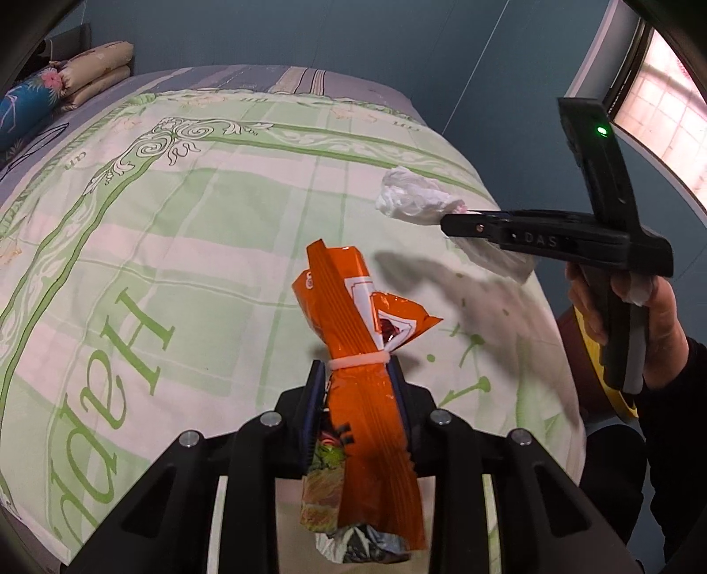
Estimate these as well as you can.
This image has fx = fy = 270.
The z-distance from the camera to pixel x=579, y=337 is 28.9 centimeters.
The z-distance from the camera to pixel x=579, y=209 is 55.5 centimeters.
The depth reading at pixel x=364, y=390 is 9.6 centimeters.
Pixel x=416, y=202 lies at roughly 18.7 centimeters from the camera.
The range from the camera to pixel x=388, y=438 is 8.1 centimeters.
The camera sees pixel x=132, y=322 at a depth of 16.4 centimeters.
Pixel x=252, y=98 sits 46.9 centimeters from the camera.
